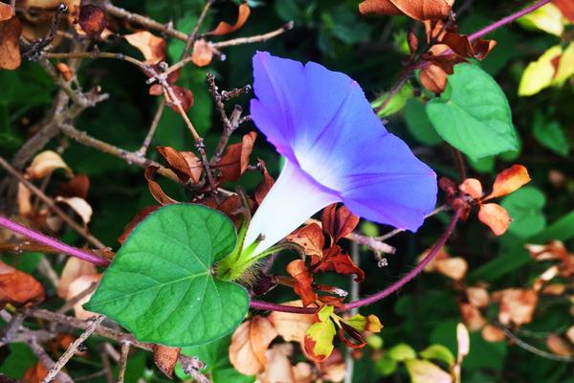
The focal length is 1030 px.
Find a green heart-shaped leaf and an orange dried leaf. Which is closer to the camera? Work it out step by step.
Green heart-shaped leaf: at (173, 279), depth ≈ 27.3 cm
Orange dried leaf: at (252, 345), depth ≈ 33.0 cm
Comparison: 27.3 < 33.0
Closer: green heart-shaped leaf
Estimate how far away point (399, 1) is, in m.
0.316
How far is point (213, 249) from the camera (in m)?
0.276
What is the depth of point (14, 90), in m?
0.410
